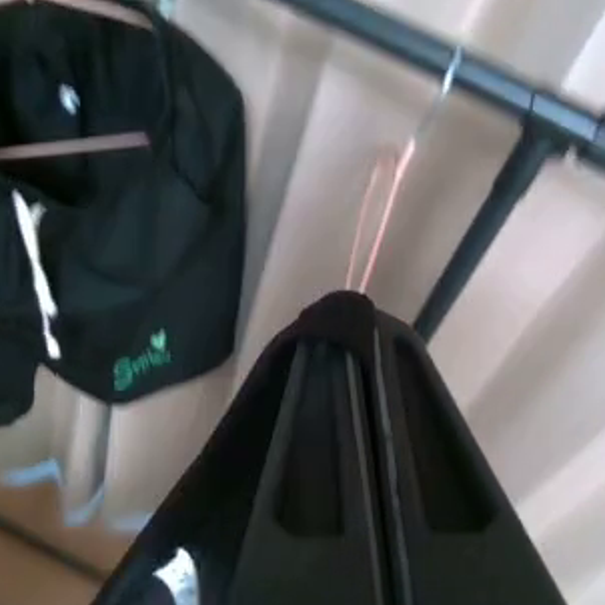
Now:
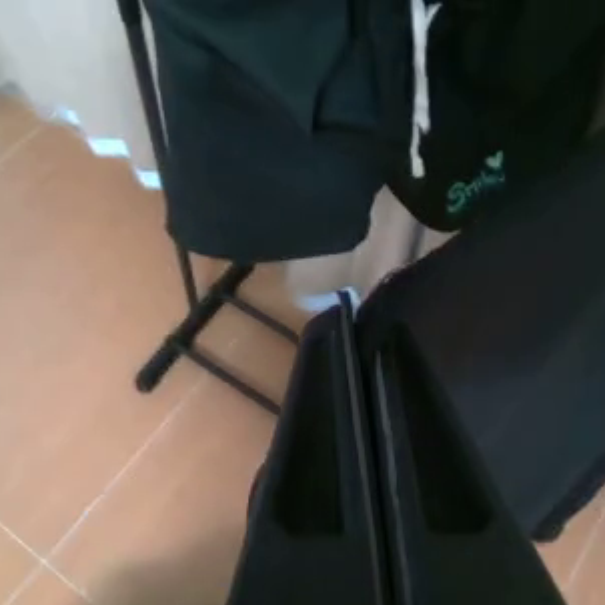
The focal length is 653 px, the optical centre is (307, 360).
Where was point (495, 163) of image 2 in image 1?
[159, 342]
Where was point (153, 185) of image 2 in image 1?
out of view
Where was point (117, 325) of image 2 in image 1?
out of view
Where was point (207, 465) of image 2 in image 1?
out of view
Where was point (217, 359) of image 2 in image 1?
out of view
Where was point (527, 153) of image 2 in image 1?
[187, 334]
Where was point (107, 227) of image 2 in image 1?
out of view
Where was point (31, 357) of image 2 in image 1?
out of view
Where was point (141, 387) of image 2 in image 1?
out of view
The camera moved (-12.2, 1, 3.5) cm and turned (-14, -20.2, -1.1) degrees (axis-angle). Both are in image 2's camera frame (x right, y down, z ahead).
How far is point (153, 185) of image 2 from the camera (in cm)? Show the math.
Same point in image 1: out of view, so can't triangulate
Depth ≈ 159.2 cm
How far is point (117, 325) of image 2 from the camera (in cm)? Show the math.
Same point in image 1: out of view, so can't triangulate
Depth ≈ 143.3 cm
